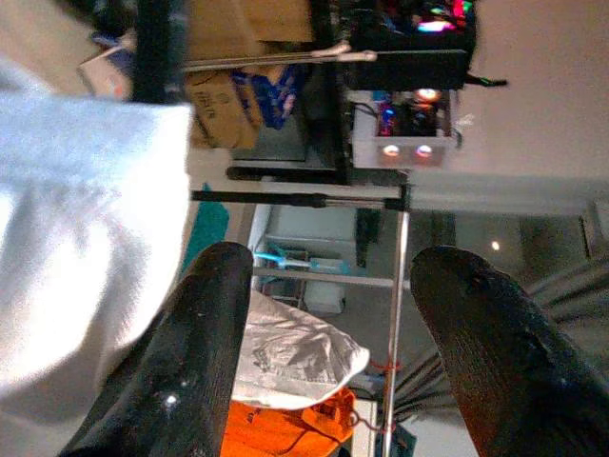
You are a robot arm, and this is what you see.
The estimated depth of the surface at column 477, row 259 from the camera is 0.086 m.
The estimated depth of the surface at column 277, row 330 from the camera is 0.851 m.
From the viewpoint of this photo, the surface at column 19, row 261 is 0.079 m away.
From the viewpoint of this photo, the surface at column 72, row 188 is 0.081 m away.
Going straight from the surface at column 477, row 259 to the surface at column 277, row 330 covers 0.804 m.
In this image, the depth of the surface at column 49, row 376 is roughly 0.078 m.
The surface at column 163, row 315 has a depth from the camera of 0.069 m.
In this image, the depth of the surface at column 34, row 163 is roughly 0.082 m.
